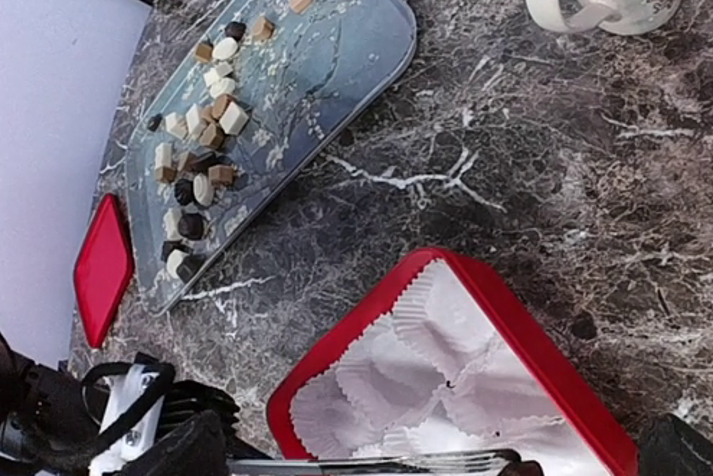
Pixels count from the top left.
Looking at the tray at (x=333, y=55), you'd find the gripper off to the right in this shot.
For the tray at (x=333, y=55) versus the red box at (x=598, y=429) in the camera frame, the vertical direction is up.
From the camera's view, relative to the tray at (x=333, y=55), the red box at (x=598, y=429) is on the right.
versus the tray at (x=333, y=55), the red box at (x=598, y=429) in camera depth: closer
